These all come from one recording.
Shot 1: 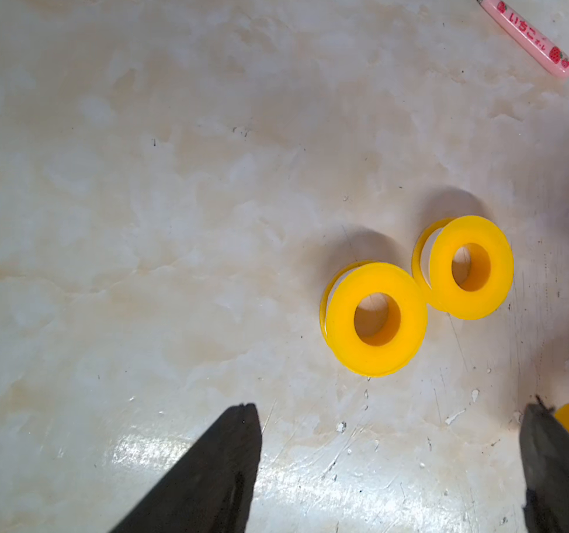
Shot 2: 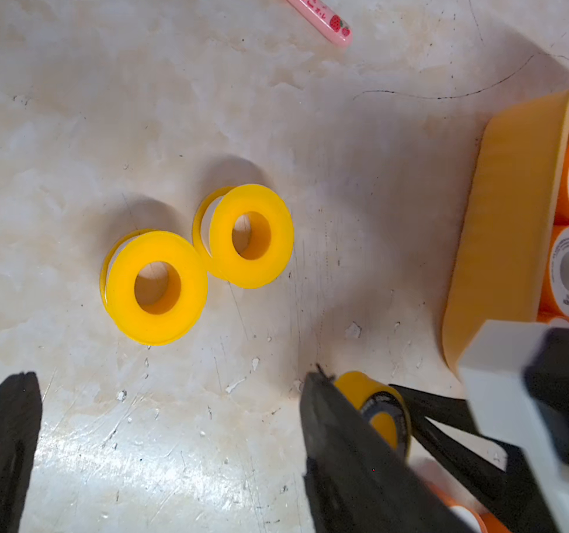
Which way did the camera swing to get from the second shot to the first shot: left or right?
left
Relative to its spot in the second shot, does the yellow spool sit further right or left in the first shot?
right
